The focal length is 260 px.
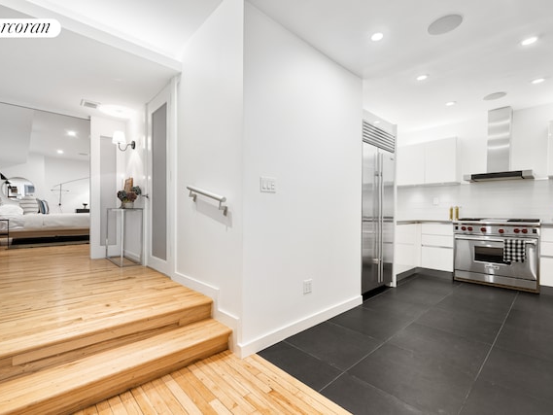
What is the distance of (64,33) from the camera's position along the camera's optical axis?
2.11m

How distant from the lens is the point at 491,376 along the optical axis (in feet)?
5.81

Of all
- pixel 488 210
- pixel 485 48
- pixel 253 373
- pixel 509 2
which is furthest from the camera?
pixel 488 210

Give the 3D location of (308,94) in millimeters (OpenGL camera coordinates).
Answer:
(296, 1057, -2481)

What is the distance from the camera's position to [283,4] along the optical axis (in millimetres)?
2023

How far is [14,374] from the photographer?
1408mm

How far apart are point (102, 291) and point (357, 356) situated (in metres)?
2.33

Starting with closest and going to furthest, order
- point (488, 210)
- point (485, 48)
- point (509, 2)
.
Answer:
point (509, 2)
point (485, 48)
point (488, 210)

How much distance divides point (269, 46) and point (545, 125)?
4.50 m

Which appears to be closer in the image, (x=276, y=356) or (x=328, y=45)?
(x=276, y=356)

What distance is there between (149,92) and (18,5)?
145cm

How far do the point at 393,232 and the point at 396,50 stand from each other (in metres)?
2.33

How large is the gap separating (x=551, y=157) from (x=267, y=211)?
4.29 meters

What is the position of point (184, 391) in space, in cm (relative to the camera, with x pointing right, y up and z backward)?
(-55, -109, -155)

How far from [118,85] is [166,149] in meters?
0.96

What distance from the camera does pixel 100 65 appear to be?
262 cm

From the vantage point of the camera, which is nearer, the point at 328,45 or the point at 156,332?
the point at 156,332

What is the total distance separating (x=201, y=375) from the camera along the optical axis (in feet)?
5.58

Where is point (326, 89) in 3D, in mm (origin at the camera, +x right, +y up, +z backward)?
(495, 1187, -2678)

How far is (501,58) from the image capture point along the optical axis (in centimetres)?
289

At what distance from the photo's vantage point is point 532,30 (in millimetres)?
2440

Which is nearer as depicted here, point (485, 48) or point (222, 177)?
point (222, 177)

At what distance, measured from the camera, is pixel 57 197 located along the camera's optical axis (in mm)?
7932
